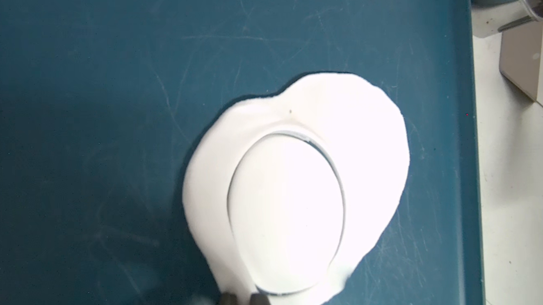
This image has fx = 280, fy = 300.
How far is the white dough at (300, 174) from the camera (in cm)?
13.3
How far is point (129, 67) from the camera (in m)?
0.100
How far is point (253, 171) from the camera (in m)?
0.116
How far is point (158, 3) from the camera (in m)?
0.105
